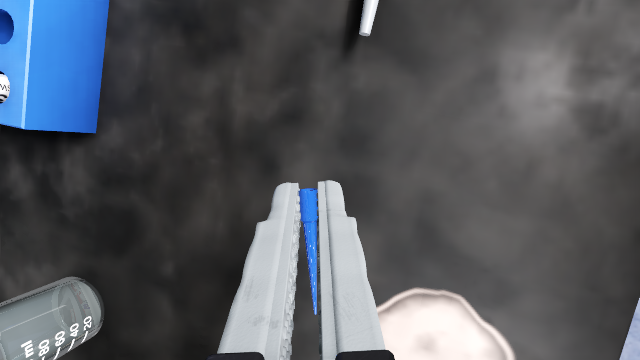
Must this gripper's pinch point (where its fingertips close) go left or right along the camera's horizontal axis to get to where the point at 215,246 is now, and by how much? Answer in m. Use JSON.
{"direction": "left", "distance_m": 0.066}

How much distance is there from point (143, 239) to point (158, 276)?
0.094 ft

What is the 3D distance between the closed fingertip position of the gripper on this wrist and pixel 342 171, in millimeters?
49

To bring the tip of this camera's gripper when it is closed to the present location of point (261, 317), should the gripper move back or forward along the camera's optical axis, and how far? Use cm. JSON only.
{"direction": "back", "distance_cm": 8.4}

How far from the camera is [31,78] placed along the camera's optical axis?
0.20m

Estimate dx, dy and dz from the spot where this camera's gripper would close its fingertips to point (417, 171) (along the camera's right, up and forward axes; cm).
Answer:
(6.3, 1.4, 3.3)

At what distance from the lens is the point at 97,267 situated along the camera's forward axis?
0.26 meters

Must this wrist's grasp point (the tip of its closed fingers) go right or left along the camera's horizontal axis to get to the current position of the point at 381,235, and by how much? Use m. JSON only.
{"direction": "right", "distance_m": 0.043}

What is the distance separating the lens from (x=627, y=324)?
0.18 m

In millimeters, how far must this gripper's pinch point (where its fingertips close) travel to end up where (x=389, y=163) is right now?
62

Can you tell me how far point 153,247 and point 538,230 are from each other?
24.7cm

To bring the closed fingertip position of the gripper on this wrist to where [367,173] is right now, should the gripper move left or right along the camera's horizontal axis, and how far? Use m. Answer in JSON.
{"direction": "right", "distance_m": 0.034}

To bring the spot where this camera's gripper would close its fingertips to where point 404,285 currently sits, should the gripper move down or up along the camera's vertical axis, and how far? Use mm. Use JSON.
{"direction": "down", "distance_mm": 56}

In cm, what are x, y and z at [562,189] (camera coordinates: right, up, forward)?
(13.1, -0.5, 18.6)

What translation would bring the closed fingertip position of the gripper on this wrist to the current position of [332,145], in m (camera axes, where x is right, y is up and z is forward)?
(0.013, 0.030, 0.043)

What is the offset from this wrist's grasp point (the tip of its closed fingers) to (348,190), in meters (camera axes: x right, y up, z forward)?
(0.023, 0.002, 0.043)

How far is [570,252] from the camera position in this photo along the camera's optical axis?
0.19 m

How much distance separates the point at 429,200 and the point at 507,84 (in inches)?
2.99

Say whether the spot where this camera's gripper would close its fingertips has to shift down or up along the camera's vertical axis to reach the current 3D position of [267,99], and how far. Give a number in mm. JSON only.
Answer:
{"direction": "up", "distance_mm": 60}

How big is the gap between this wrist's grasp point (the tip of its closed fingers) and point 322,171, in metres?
0.05
